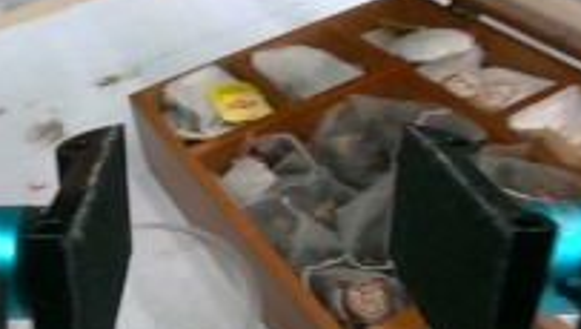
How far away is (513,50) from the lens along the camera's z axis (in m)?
0.35

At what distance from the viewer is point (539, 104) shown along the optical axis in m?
0.31

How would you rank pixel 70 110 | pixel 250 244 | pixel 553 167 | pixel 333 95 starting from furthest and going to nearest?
pixel 70 110 > pixel 333 95 > pixel 553 167 > pixel 250 244

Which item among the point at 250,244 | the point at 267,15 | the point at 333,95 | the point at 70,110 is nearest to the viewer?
the point at 250,244

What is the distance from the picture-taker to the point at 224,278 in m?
0.20

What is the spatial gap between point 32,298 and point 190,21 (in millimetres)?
449

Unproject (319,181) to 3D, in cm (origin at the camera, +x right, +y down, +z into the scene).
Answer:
(1.2, 0.8, 29.5)

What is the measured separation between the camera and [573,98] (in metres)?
0.31

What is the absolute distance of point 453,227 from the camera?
0.328 feet

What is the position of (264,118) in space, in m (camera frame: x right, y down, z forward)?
(-0.014, -0.022, 0.308)

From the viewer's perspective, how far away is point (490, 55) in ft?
1.19

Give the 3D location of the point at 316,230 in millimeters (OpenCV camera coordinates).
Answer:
(10, 28, 264)

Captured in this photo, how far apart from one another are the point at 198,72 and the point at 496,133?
15.4 cm

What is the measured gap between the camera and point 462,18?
1.235ft

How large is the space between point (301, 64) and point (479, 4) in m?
0.11

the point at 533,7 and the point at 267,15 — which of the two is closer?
the point at 533,7

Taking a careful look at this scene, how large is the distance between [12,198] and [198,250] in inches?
8.10

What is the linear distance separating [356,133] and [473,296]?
0.22 metres

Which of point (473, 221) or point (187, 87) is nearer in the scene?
point (473, 221)

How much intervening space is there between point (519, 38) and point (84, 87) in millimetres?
282

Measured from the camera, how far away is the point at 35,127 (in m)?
0.40

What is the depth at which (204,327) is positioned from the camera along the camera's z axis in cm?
20.7

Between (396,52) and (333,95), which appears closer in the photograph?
(333,95)
